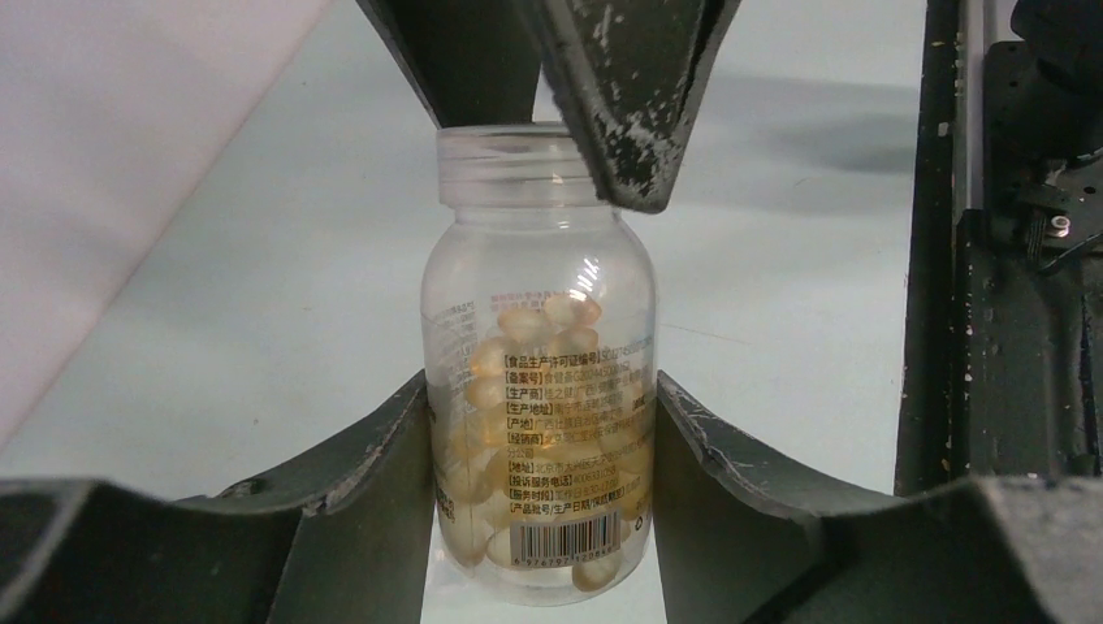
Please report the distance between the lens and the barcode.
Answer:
10.8 centimeters.
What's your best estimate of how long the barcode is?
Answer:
2.2 centimeters.
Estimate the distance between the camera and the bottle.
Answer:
10.1 centimeters.
